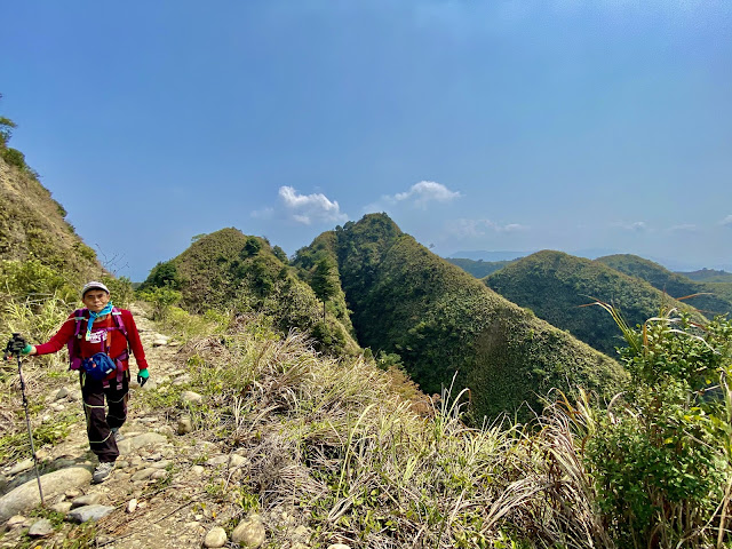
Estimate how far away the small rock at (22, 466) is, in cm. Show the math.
Endpoints: (8, 472), (33, 462)
True size ≈ 19.0 cm
Size in pixels = √((33 − 8)² + (472 − 462)²) = 27 px
Focal length ≈ 330 px
Distance from the camera = focal length × true size / size in pixels = 330 × 19.0 / 27 = 232.2 cm
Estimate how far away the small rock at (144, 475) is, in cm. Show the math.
Endpoints: (130, 478), (157, 469)
True size ≈ 19.9 cm
Size in pixels = √((157 − 130)² + (478 − 469)²) = 28 px
Distance from the camera = focal length × true size / size in pixels = 330 × 19.9 / 28 = 234.5 cm
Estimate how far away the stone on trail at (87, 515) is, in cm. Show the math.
Endpoints: (66, 516), (113, 510)
True size ≈ 28.0 cm
Size in pixels = √((113 − 66)² + (516 − 510)²) = 47 px
Distance from the camera = focal length × true size / size in pixels = 330 × 28.0 / 47 = 196.6 cm
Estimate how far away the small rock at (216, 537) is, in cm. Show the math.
Endpoints: (203, 539), (227, 539)
True size ≈ 13.4 cm
Size in pixels = 227 − 203 = 24 px
Distance from the camera = focal length × true size / size in pixels = 330 × 13.4 / 24 = 184.2 cm
